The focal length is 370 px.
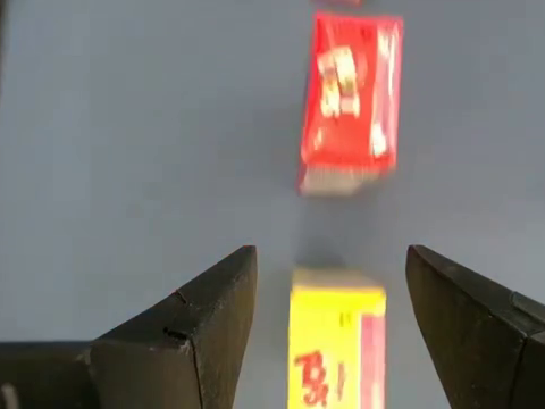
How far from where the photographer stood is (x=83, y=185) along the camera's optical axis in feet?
1.00

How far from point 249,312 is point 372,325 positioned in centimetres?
8.3

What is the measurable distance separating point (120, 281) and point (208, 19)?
21.9 centimetres

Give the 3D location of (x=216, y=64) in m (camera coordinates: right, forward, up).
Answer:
(-0.044, 0.299, 0.112)

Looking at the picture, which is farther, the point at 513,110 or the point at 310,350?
the point at 513,110

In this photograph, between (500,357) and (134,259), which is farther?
(134,259)

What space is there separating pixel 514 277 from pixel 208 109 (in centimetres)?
27.3

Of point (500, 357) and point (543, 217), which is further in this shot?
point (543, 217)

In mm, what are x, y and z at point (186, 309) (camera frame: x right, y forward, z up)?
(-15, 69, -19)

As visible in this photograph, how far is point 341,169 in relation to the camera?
171 mm

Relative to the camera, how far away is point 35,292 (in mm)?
305

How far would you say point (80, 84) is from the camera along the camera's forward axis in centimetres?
30.8

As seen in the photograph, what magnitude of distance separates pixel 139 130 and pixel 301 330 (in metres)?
0.22

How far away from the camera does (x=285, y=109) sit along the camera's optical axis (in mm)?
293

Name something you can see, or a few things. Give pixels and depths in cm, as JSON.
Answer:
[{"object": "yellow cereal box", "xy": [335, 336], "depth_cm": 16.0}]

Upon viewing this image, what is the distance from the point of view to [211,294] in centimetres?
7.4

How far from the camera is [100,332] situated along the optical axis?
29.9 cm

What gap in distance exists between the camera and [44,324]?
0.994 ft
